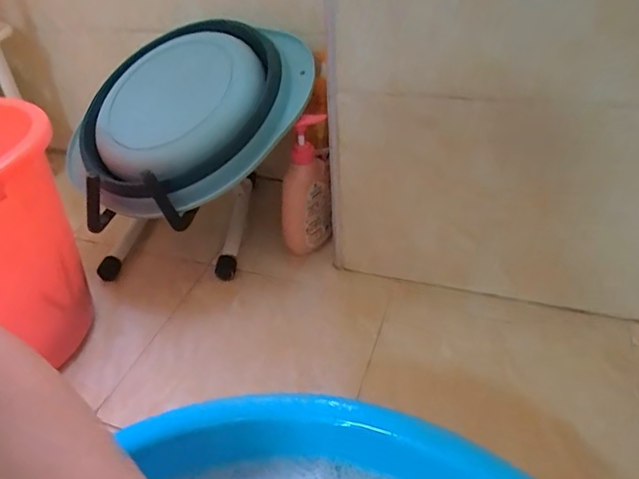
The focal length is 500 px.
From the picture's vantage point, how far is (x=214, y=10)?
879mm

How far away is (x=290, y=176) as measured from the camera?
74.0cm

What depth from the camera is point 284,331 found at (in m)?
0.69

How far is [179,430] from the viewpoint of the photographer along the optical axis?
0.39 metres

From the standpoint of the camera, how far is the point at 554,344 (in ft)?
2.14

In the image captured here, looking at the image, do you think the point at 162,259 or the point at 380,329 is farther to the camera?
the point at 162,259

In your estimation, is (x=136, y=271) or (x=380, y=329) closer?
(x=380, y=329)

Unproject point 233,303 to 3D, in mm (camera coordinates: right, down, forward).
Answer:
(-129, 96, 736)

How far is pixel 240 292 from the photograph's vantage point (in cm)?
75.6

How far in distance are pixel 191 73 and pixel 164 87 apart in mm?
47

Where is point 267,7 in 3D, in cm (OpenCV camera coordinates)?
(-8.6, -37.8, 80.5)

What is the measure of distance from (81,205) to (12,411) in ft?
2.13

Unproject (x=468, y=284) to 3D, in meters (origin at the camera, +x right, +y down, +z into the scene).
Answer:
(0.215, 0.066, 0.739)

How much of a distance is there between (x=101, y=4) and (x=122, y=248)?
0.47 m

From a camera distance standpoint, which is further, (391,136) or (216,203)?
(216,203)

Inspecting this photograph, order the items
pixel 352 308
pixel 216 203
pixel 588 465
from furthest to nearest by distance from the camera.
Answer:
pixel 216 203
pixel 352 308
pixel 588 465

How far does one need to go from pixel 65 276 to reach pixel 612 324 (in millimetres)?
710

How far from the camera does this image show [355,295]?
28.87 inches

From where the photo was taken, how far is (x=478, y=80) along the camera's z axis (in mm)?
555

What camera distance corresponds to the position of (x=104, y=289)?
77.8cm

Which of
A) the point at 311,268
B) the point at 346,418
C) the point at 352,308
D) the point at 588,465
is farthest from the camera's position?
the point at 311,268

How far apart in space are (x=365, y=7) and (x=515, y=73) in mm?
177

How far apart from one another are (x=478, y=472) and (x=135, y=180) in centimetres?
55.3
